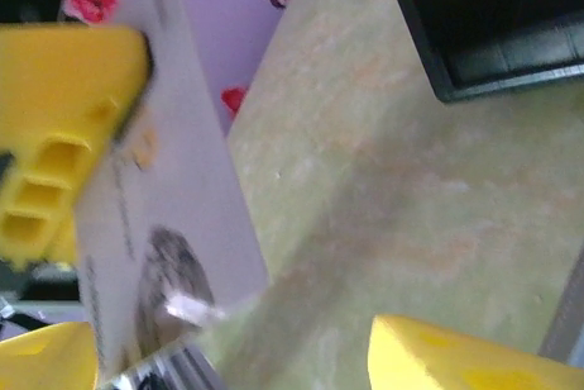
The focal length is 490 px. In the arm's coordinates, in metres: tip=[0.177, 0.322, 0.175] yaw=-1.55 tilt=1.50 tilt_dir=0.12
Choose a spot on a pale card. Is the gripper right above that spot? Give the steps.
Pale card: at (176, 227)
Spot straight below the gripper: (232, 343)
Offset right in the picture ≈ 0.010 m, after correcting for the viewing angle (in raw pixels, the point is left of the landing spot)
Offset up in the picture ≈ 0.012 m
Picture right, in the arm's axes = (cos(yaw), sin(yaw)) = (cos(-1.55), sin(-1.55)) = (0.021, -1.000)
Picture up, in the arm's axes = (-sin(yaw), cos(yaw)) = (1.000, 0.021)
Move = offset right × picture right + offset up × picture up = 0.010 × (0.021, -1.000) + 0.012 × (1.000, 0.021) = (0.012, -0.010) m
Target = tip + move = (0.177, 0.322) + (0.012, -0.010) = (0.189, 0.312) m
Distance to move = √(0.012² + (-0.010)²) = 0.016 m
Lined up (within 0.02 m)? 0.016 < 0.02, so yes
